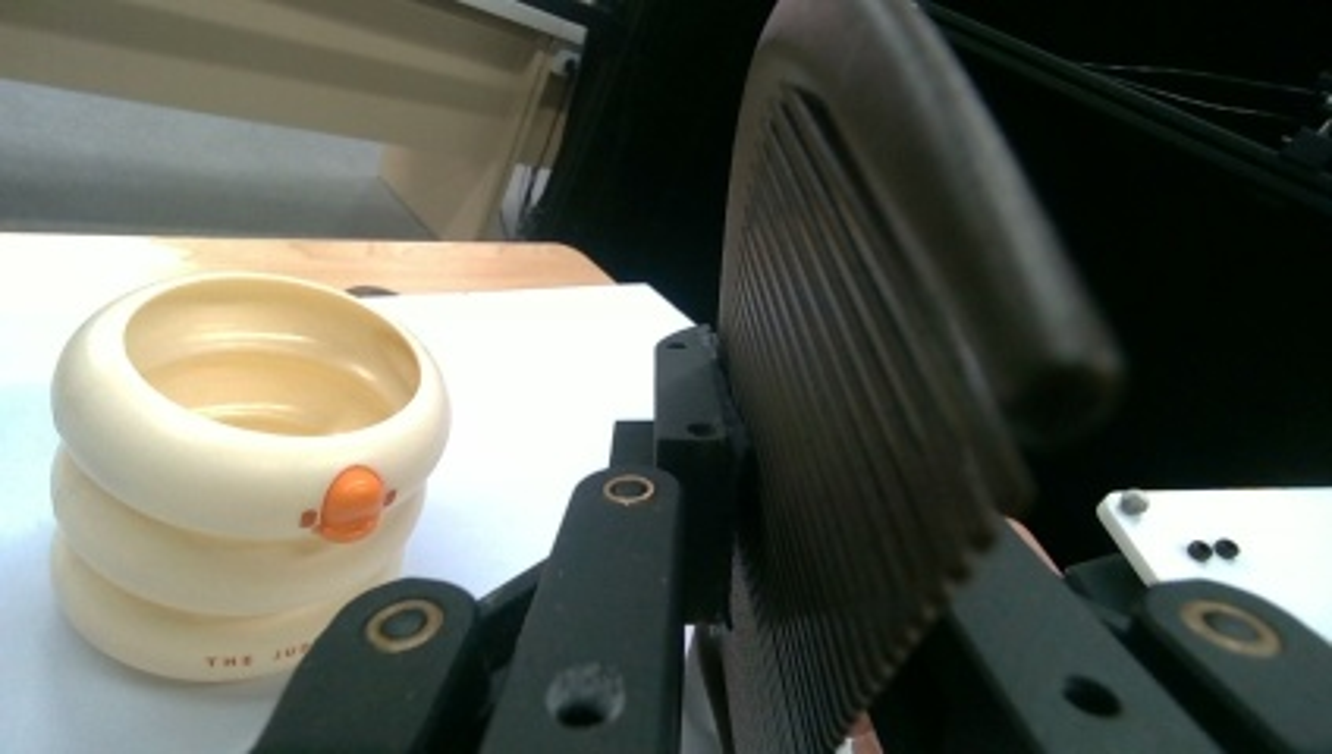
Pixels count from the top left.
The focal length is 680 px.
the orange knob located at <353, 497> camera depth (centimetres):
18
